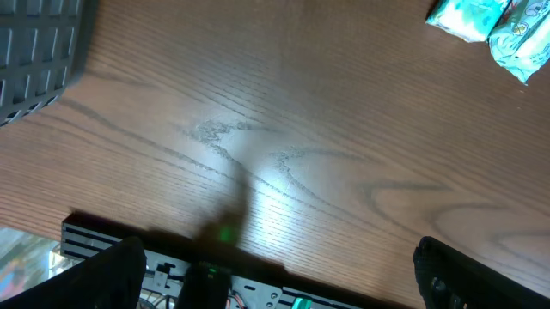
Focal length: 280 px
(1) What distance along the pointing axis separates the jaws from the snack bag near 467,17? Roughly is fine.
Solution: About 20 cm.
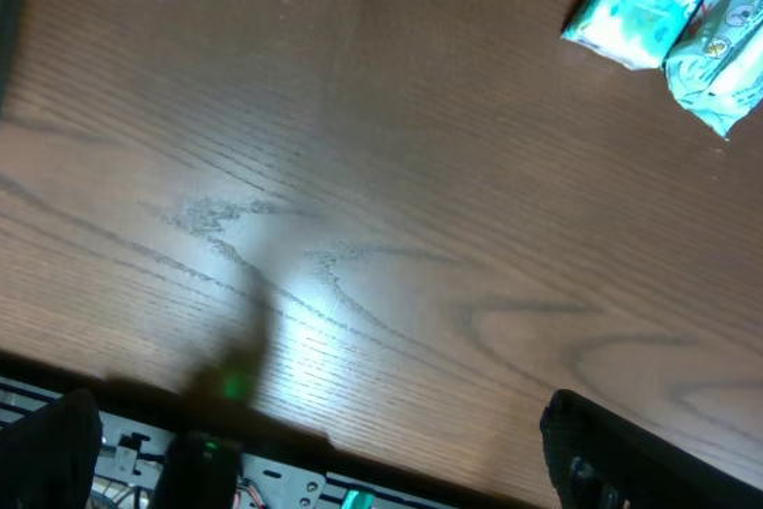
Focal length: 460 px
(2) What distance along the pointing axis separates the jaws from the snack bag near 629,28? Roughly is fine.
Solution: About 20 cm.
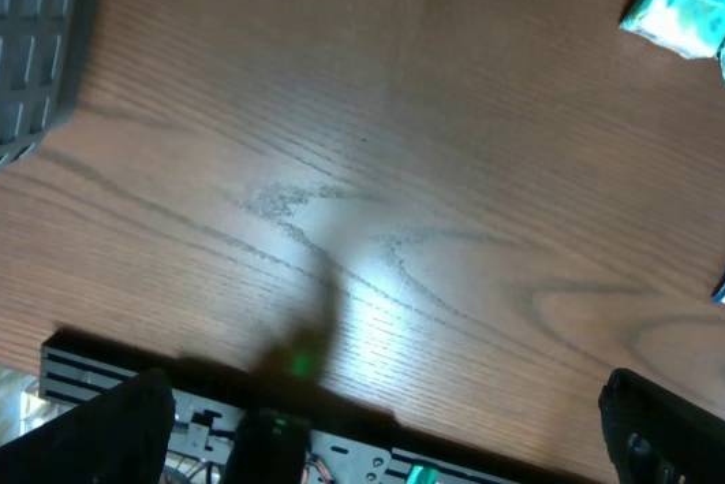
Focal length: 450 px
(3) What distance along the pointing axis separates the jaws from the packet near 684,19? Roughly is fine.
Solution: About 20 cm.
